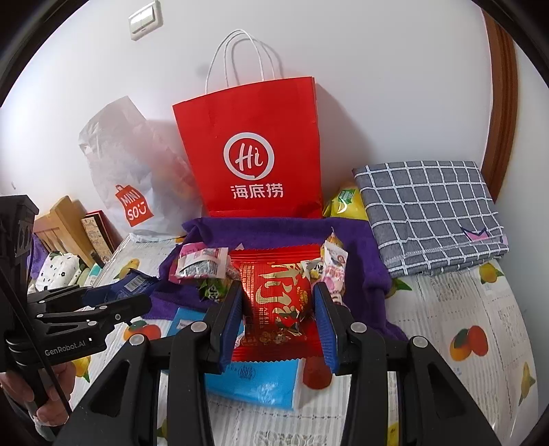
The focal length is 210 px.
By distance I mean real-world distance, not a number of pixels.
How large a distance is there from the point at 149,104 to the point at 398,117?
0.542m

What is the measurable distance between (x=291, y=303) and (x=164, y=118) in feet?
1.590

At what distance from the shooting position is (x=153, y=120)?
379 mm

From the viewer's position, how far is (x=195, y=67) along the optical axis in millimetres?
300

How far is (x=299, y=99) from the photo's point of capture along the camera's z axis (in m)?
0.253

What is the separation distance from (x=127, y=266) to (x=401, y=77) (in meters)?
0.696

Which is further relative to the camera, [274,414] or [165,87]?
[165,87]

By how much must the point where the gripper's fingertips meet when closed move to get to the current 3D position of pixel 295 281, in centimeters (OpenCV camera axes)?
(0.8, -1.1, -1.7)

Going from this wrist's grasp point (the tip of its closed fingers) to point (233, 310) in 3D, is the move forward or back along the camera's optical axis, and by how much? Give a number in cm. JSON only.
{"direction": "back", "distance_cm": 4.2}

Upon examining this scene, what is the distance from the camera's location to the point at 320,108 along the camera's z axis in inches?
13.80

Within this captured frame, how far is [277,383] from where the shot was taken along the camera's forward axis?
0.508 feet

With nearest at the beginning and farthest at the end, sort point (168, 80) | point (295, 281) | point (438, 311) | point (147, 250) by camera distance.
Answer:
point (295, 281) < point (438, 311) < point (168, 80) < point (147, 250)

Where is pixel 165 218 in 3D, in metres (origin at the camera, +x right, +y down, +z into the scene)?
(-0.232, -0.032, 0.386)

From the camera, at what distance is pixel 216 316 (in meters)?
0.082

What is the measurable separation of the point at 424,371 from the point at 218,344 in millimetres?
73

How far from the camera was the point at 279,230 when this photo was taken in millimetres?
386

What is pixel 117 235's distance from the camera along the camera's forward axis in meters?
0.685

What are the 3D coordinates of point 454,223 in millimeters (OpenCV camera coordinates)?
(336, -18, 302)

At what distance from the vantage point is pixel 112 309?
0.113 m

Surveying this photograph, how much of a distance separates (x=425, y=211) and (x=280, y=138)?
0.293 metres

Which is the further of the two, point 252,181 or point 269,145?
point 252,181

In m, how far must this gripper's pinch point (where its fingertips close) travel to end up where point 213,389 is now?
0.134

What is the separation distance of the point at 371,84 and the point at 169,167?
42.5 centimetres

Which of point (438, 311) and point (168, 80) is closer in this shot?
point (438, 311)

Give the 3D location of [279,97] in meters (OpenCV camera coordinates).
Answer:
(-0.001, -0.191, 0.254)

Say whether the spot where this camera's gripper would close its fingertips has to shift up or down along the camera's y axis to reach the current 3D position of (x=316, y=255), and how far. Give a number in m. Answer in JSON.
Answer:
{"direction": "up", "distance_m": 0.023}

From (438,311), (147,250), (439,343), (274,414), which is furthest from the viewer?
(147,250)
